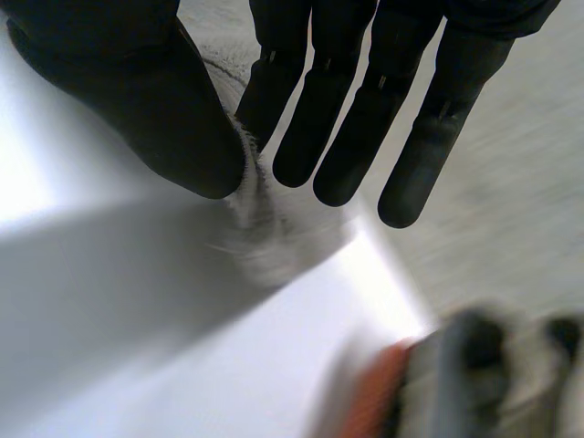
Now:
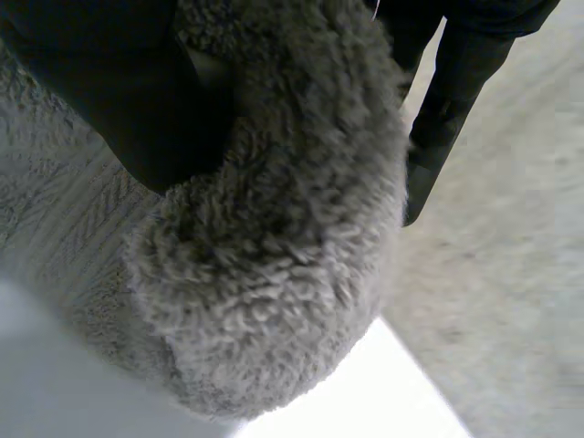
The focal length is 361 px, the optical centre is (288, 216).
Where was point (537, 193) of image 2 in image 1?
out of view
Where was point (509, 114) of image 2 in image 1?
out of view
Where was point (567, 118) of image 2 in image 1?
out of view
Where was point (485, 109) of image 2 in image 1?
out of view
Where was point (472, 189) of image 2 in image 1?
out of view
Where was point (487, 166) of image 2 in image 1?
out of view
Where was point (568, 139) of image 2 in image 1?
out of view
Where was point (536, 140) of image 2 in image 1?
out of view
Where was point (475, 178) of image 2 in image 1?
out of view
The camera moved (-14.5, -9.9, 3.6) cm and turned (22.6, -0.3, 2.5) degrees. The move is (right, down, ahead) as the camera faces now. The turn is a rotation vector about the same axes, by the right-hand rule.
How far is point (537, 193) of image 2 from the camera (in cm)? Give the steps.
In image 1: out of view, so can't triangulate
Depth by eye ≈ 52.4 cm
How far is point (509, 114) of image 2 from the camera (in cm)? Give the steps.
In image 1: out of view, so can't triangulate
Depth by eye ≈ 55.3 cm
